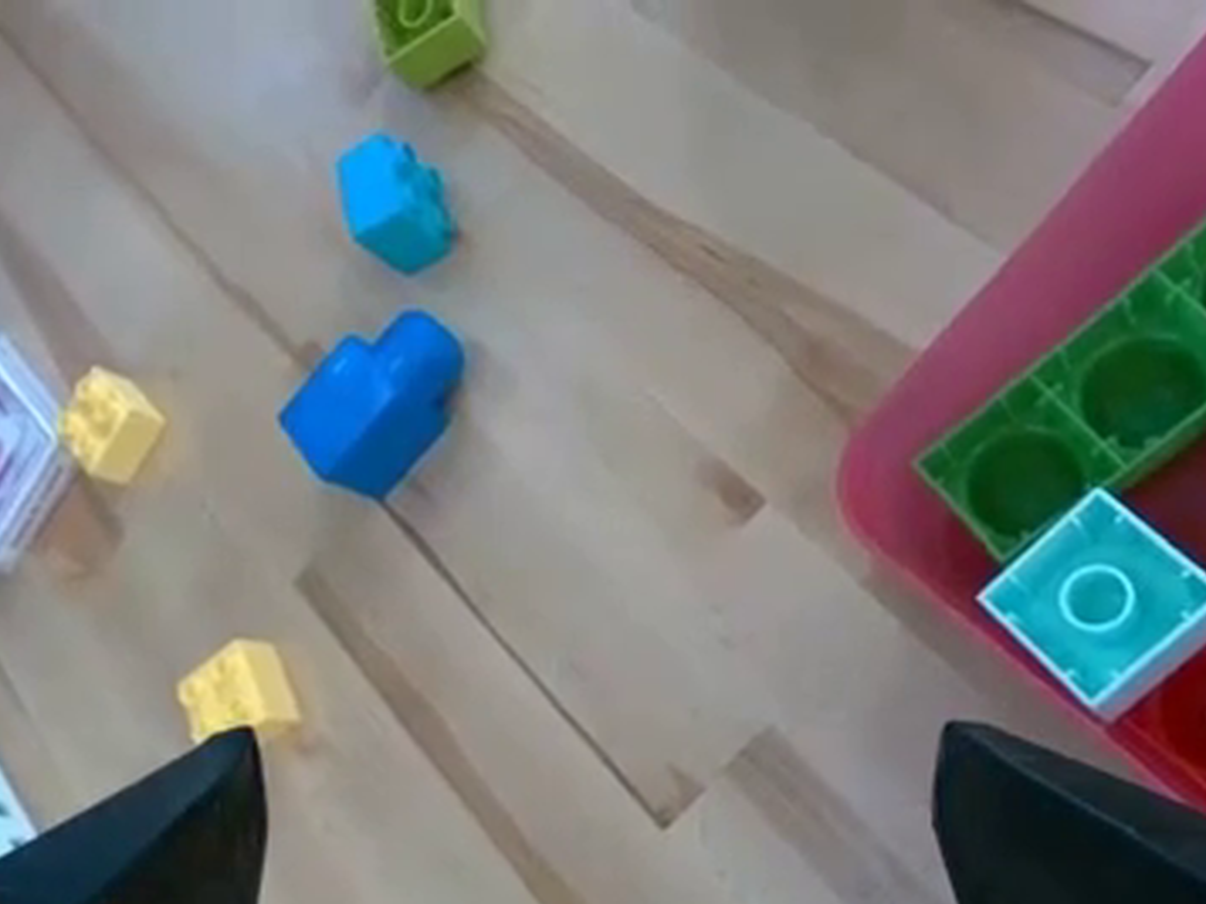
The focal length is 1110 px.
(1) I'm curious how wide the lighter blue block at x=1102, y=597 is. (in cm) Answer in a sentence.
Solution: My estimate is 4 cm.
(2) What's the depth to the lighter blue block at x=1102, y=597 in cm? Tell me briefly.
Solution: Maybe 21 cm.
